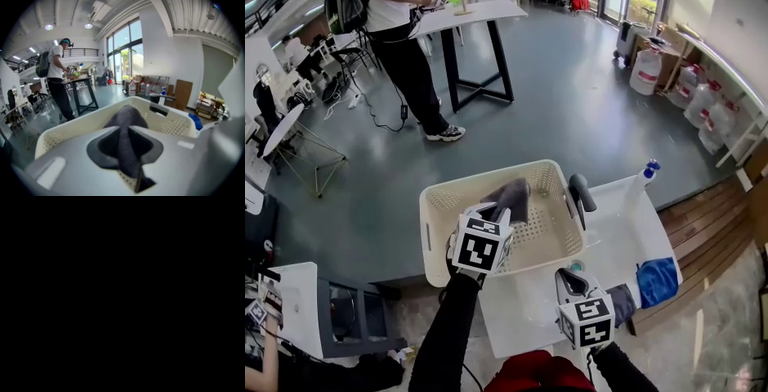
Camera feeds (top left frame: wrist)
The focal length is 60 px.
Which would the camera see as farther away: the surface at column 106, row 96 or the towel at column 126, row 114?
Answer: The more distant is the surface at column 106, row 96.
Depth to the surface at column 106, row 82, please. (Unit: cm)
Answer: Looks like 443.2 centimeters.
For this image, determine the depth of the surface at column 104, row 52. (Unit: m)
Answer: About 3.805 meters.
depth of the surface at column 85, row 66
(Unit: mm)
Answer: The surface at column 85, row 66 sits about 4270 millimeters away.
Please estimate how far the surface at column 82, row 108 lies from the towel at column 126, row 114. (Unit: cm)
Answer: Just about 155.8 centimeters.
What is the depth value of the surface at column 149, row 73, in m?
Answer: Approximately 2.236 meters.
